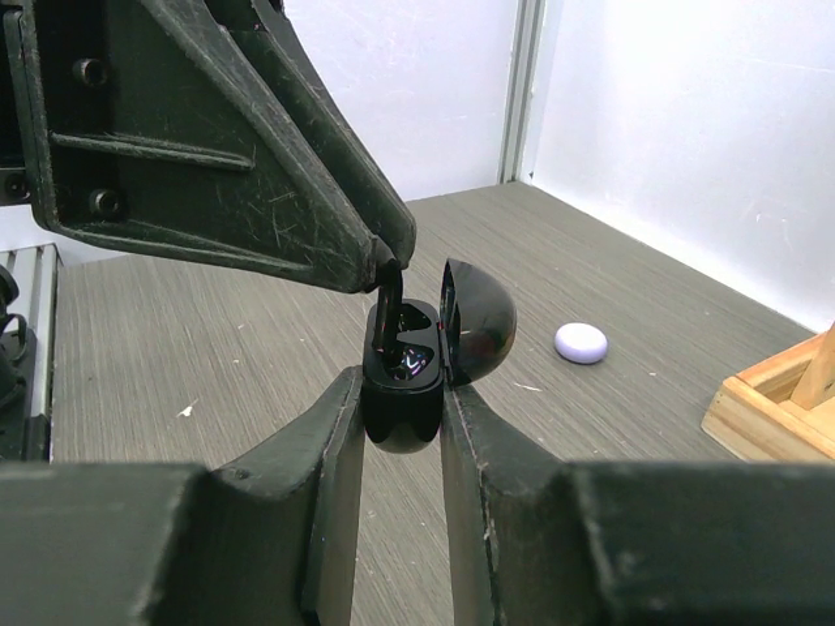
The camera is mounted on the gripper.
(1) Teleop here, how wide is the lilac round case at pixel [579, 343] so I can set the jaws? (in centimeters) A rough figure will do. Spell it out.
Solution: five centimetres
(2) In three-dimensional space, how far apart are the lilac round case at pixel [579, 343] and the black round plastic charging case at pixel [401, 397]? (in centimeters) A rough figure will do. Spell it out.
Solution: thirty-nine centimetres
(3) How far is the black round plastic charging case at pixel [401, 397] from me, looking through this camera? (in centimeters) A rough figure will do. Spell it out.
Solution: twelve centimetres
